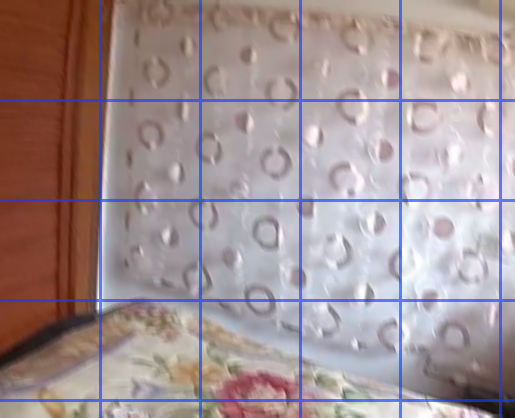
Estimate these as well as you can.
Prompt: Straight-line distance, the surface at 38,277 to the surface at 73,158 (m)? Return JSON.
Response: {"value_m": 0.37}

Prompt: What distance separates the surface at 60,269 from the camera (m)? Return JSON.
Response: {"value_m": 1.31}

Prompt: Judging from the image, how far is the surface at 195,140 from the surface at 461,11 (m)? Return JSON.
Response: {"value_m": 1.44}

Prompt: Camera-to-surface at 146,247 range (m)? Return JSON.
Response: {"value_m": 2.31}

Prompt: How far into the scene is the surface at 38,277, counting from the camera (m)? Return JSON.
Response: {"value_m": 1.21}

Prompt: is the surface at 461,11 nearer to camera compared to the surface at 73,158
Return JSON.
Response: {"value": false}

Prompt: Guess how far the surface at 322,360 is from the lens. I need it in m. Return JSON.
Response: {"value_m": 2.10}

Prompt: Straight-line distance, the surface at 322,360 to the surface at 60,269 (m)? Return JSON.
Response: {"value_m": 1.32}

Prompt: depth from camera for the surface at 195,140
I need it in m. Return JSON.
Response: {"value_m": 2.19}

